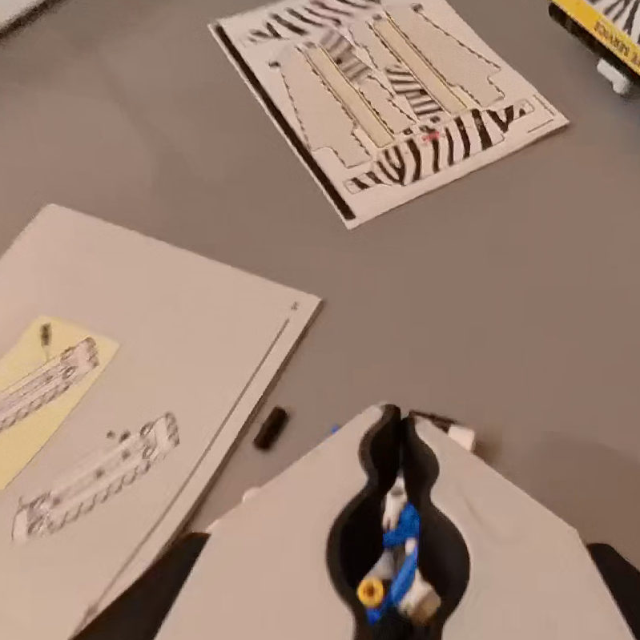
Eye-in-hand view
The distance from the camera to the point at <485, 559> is eighty-four millimetres.
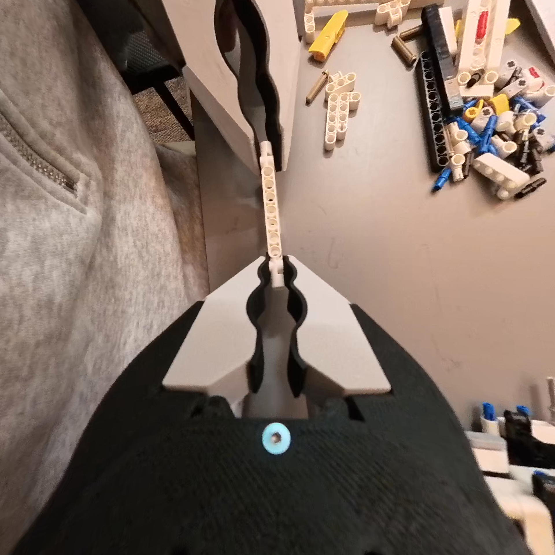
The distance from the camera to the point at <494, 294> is one hundred forty-six millimetres.
